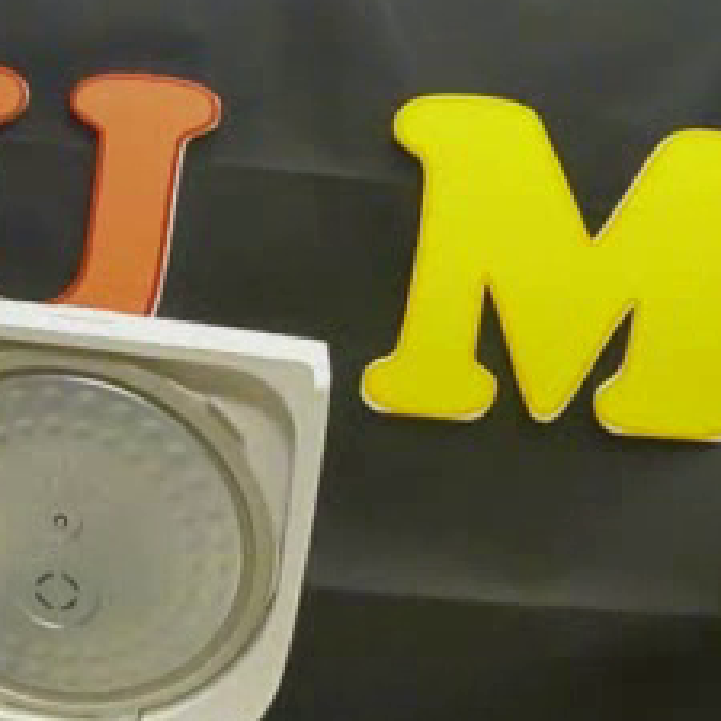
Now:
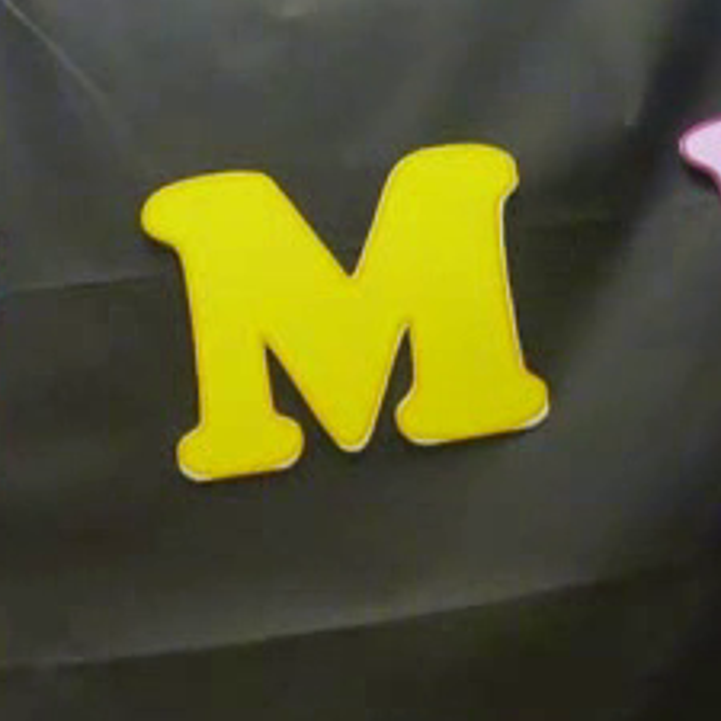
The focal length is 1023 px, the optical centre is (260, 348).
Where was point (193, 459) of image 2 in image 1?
[378, 388]
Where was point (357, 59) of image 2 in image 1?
[649, 18]
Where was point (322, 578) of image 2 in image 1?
[473, 546]
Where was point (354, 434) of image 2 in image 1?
[548, 403]
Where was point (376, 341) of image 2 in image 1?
[598, 313]
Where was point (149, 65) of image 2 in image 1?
out of view
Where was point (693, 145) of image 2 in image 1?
out of view
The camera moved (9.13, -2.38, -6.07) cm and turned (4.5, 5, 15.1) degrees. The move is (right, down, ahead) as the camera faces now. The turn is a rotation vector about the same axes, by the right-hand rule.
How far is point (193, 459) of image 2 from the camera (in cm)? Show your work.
In image 1: (378, 388)
Lens distortion: too large to triangulate
Estimated depth ≈ 84.7 cm
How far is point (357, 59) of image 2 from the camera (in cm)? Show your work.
In image 1: (649, 18)
Lens distortion: too large to triangulate
Estimated depth ≈ 89.6 cm
